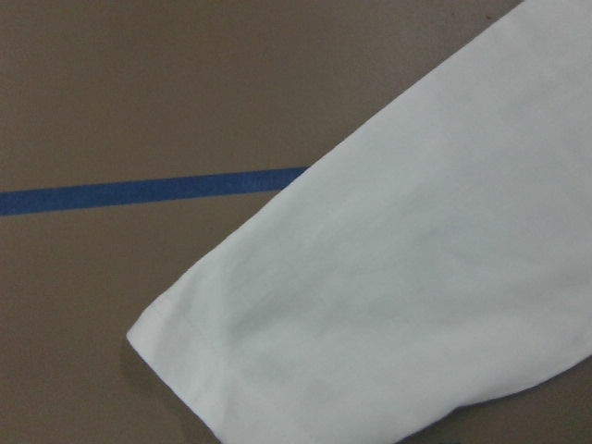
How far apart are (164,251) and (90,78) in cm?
8.5

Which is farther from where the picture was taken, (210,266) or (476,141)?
(476,141)

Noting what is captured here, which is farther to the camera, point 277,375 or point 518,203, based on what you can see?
point 518,203

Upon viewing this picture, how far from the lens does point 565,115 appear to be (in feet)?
0.73

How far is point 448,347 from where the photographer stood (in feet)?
0.61

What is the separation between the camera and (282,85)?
0.20m

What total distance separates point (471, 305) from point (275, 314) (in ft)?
0.29

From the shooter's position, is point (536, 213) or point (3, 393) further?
point (536, 213)

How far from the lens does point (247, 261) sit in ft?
0.60

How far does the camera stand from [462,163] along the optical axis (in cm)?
20.9

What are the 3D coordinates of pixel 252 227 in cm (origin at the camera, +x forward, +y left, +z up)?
(18.7, 1.9, -0.1)

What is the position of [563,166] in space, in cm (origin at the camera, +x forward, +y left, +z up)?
(21.7, -13.5, 3.0)

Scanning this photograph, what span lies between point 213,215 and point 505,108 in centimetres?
15.7

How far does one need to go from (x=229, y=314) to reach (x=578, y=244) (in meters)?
0.17

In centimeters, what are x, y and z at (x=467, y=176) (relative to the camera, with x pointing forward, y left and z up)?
(20.8, -8.3, 2.3)

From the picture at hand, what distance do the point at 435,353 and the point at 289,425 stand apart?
0.225 ft

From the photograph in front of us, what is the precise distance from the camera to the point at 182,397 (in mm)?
167

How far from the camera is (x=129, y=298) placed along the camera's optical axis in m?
0.17

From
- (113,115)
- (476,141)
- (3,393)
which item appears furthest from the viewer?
(476,141)

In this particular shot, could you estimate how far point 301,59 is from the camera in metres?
0.21

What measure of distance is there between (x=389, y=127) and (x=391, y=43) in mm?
46

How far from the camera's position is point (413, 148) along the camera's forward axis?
0.21 metres

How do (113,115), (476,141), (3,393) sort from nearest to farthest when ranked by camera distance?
(3,393) < (113,115) < (476,141)
